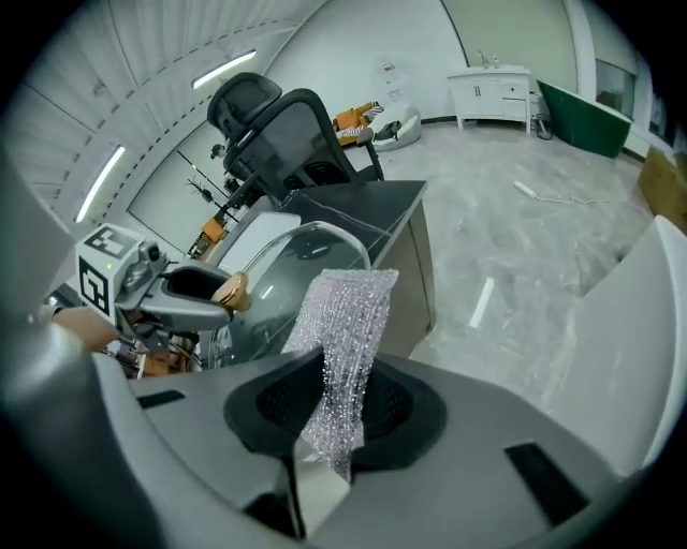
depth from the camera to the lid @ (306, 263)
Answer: 22.6 centimetres
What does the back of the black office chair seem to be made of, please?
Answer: It looks like mesh fabric.
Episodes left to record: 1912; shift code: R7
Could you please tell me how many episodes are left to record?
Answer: 1912 episodes.
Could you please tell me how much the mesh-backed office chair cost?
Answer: Sorry, the photo can't show its price.
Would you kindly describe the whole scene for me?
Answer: This is a wide fisheye view of a bright indoor space with a shiny pale floor, seen from above a gripper holding a sparkly silvery piece of material. A dark-topped counter with a clear, curved object on it stands nearby, and another gripper with square black-and-white markers is on the left. Further back are a black office chair, a white cabinet and a dark green tub-like object.
